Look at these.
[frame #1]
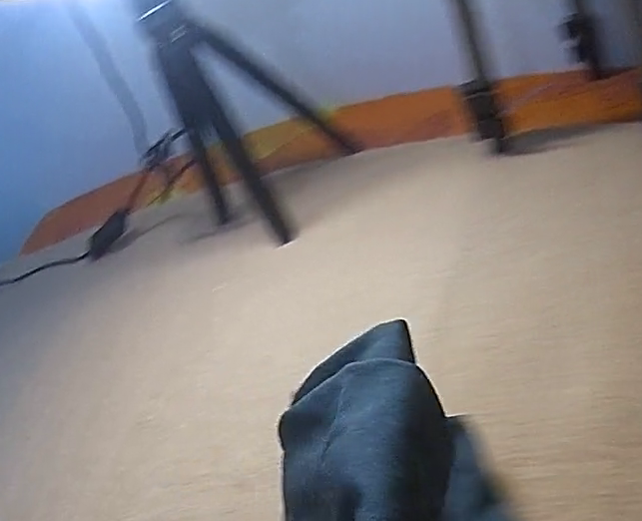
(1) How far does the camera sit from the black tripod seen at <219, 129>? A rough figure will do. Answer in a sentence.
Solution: It's about 16 inches away.
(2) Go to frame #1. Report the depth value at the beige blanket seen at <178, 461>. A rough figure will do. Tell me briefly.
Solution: Roughly 12 inches from the viewpoint.
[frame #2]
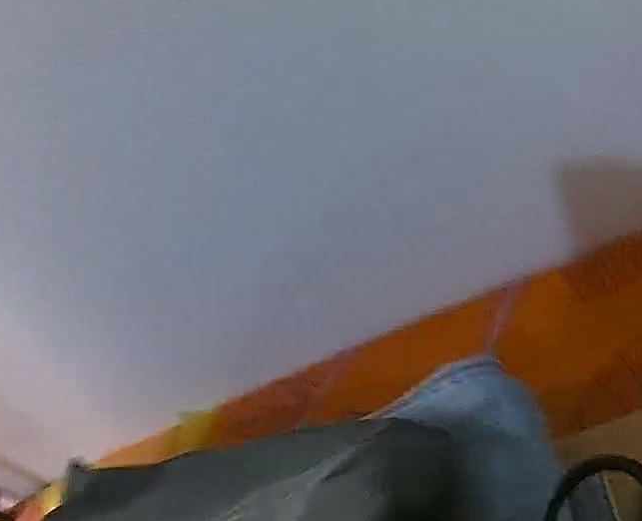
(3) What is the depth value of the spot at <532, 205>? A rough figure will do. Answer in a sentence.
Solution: It's roughly 10 inches from the lens.
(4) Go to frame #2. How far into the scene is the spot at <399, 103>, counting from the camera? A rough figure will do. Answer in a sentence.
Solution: It's roughly 8 inches from the lens.
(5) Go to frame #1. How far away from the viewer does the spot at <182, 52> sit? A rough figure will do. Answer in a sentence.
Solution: The camera is 15 inches from the spot at <182, 52>.
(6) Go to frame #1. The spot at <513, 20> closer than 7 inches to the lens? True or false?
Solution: False
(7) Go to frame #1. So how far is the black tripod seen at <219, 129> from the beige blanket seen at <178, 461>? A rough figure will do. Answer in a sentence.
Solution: My estimate is 8 inches.
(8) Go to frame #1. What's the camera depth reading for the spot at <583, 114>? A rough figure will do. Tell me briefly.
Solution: 15 inches from the camera.
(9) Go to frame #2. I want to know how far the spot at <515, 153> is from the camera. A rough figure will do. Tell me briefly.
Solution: 9 inches or so.
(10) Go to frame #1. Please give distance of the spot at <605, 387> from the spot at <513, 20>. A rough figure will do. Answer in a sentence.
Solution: It's about 11 inches.
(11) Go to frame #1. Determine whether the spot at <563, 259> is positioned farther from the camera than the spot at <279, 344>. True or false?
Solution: False
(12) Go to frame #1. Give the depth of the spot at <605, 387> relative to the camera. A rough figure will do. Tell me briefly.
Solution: 9 inches from the camera.
